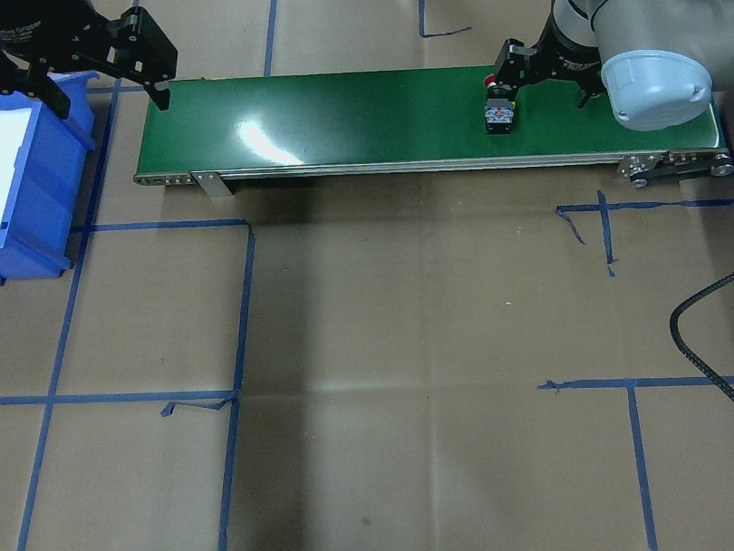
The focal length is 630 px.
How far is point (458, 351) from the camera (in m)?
0.80
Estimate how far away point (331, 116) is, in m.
0.88
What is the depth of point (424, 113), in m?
0.87
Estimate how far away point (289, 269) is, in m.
0.86
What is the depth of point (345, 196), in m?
0.90
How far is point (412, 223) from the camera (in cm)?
88.0
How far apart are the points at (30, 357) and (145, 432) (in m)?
0.20
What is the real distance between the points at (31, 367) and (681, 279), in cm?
86.0
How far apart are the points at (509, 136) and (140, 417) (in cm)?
59.5
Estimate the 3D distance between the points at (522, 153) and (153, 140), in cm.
50.7
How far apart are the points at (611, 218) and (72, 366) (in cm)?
74.4
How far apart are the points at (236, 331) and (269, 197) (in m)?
0.20
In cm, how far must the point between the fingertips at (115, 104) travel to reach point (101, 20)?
10.5
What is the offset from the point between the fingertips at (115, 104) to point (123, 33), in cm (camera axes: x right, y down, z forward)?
4.7, -3.8, -8.8
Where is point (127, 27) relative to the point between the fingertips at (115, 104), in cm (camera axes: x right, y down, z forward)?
5.4, -4.0, -9.7
